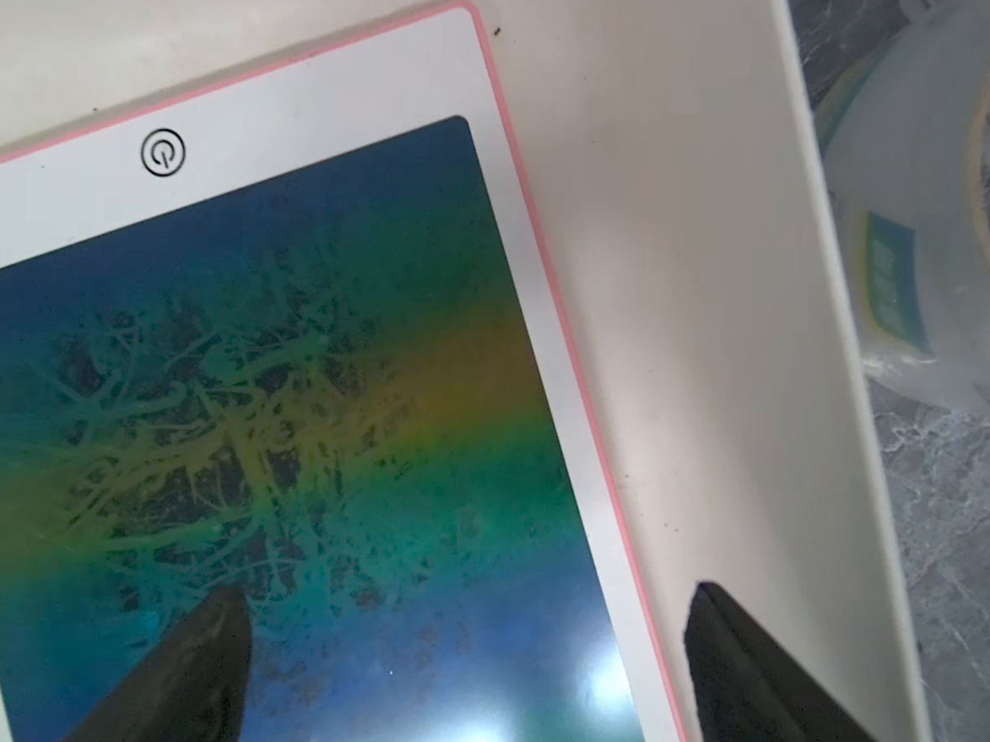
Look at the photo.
> If the tape roll were slid straight up to the top edge of the photo, would it still be in the left half?
no
> Pick the item nearer the photo's right edge: the tablet or the tape roll?
the tape roll
> Suppose the tablet gets nudged to the right in the picture; would it end up more centred?
yes
